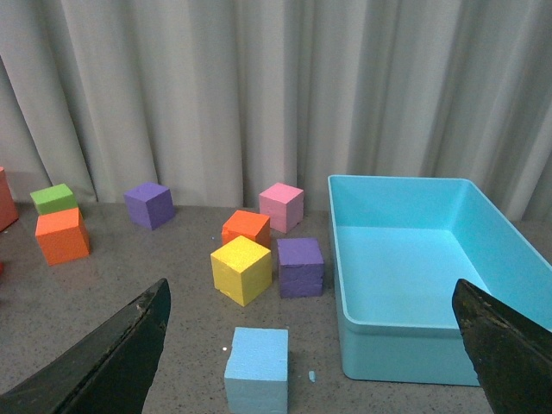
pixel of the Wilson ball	Wilson ball not visible
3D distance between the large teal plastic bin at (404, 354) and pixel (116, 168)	0.59 meters
